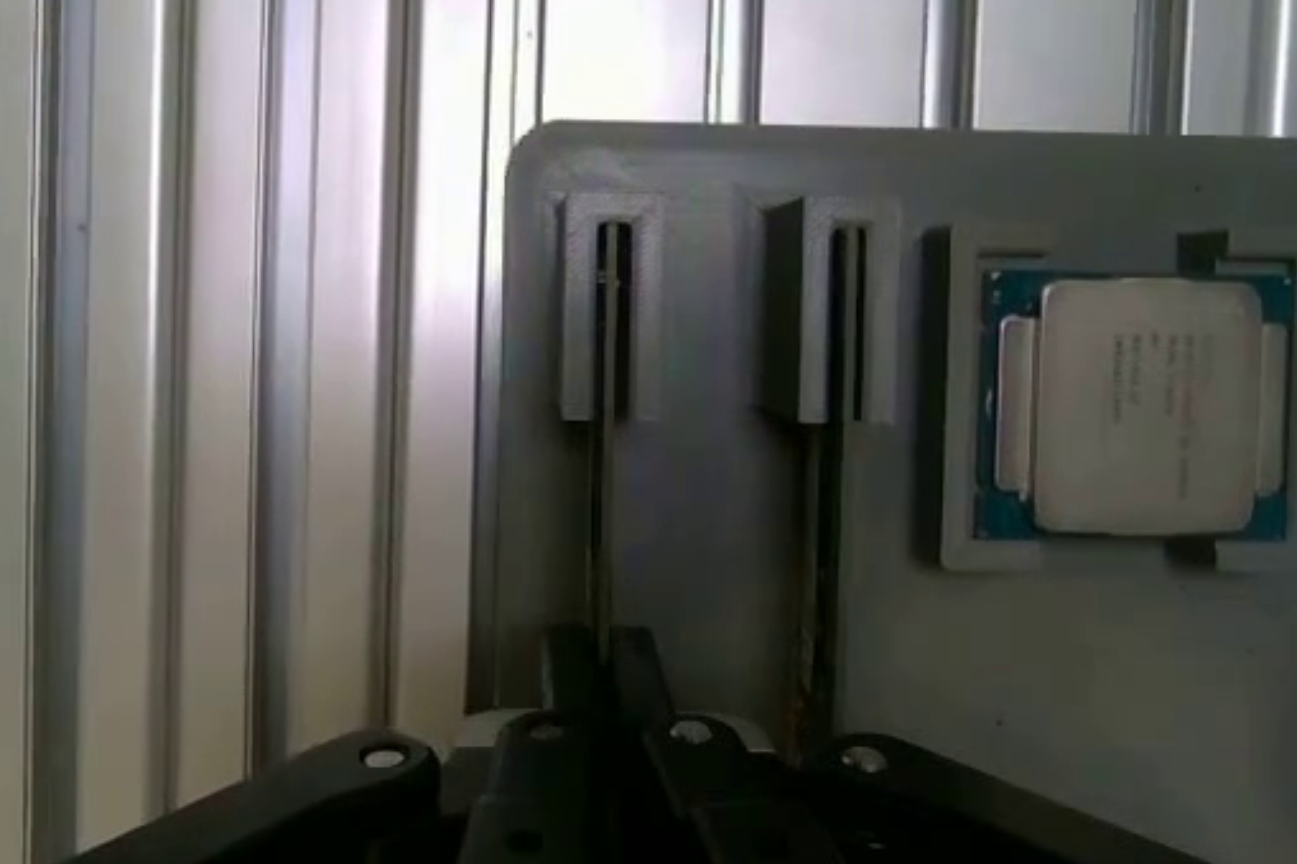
Input: I'm about to grab the square chip at (1130, 391). How wide is it?
Output: about 2 inches
Input: What is the depth value of the square chip at (1130, 391)?
Output: about 7 inches
